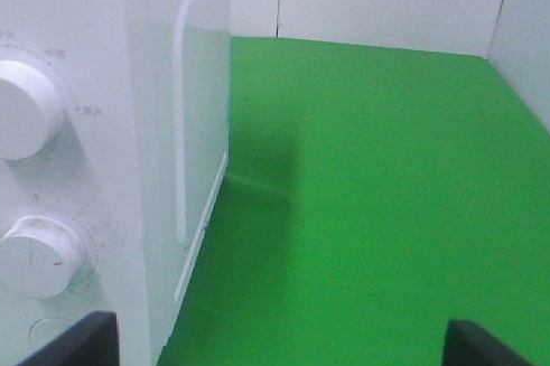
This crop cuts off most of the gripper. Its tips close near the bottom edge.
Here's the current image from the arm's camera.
How far do the arm's fingertips sit from the round button near (7,109)?
1) 161 millimetres
2) 343 millimetres
1)
